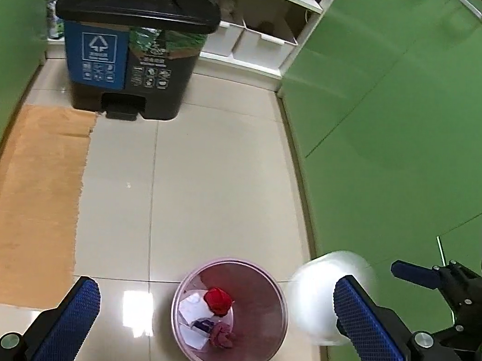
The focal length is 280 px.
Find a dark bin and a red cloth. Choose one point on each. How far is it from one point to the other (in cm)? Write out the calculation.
Dark bin: at (136, 33), depth ≈ 54.5 cm
Red cloth: at (218, 299), depth ≈ 61.2 cm
Difference in the image plane ≈ 63.8 cm
Depth difference = 61.2 − 54.5 = 6.7 cm
Total distance = √(difference in the image plane² + depth difference²) = √(63.8² + 6.7²) = 64.2 cm
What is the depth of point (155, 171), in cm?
76.8
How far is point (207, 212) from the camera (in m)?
0.76
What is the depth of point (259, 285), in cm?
53.0
